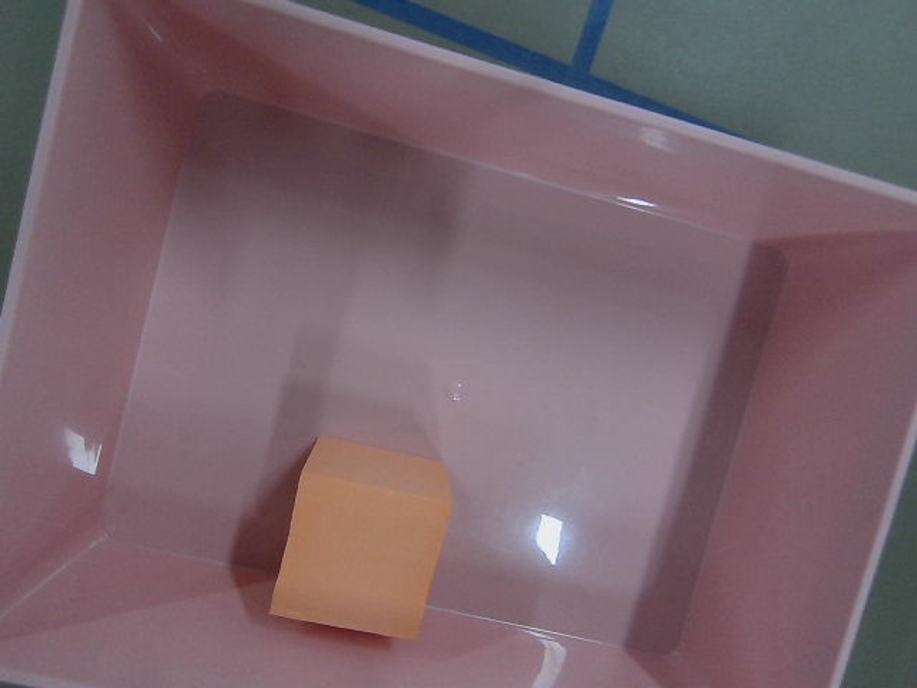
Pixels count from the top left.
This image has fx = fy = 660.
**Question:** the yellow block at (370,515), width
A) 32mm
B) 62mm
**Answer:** B)

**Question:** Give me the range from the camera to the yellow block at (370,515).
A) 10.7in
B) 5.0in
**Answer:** A)

